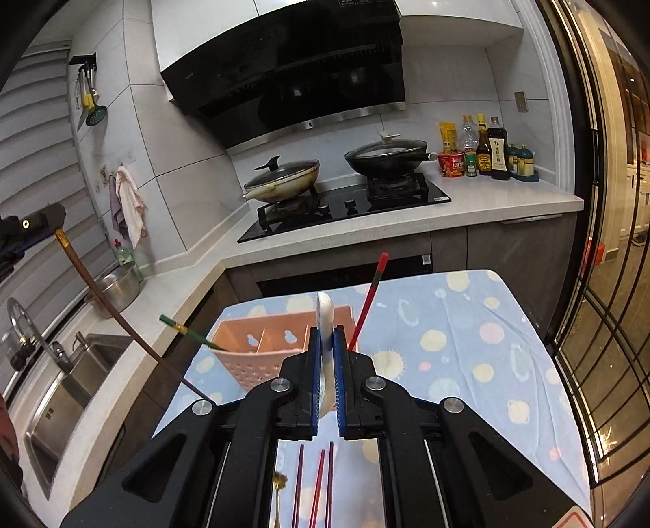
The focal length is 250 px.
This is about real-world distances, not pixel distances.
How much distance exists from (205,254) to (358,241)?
58.6cm

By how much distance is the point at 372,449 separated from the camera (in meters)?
0.261

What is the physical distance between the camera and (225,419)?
6.3 centimetres

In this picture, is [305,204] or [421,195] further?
[305,204]

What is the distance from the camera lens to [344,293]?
0.524 meters

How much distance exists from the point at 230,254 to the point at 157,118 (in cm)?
61.9

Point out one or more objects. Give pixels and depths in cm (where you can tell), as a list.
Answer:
- white spoon [325,320]: 11.1 cm
- red chopstick [369,300]
- green chopstick [190,332]: 27.3 cm

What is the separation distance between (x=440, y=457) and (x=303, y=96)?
3.801 ft

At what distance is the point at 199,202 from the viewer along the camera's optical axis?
2.987ft

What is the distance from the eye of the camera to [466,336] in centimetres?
36.8

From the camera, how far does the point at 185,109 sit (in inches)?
29.61

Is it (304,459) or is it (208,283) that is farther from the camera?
(208,283)

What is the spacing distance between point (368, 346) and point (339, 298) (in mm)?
135

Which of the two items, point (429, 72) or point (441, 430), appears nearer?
point (441, 430)

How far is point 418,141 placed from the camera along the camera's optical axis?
821 mm

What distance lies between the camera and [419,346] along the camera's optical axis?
1.267 ft

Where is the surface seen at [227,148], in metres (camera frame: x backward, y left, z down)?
(-1.084, 0.496, -0.626)

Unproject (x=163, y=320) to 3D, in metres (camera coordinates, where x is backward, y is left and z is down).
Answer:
(-0.249, 0.192, 0.056)
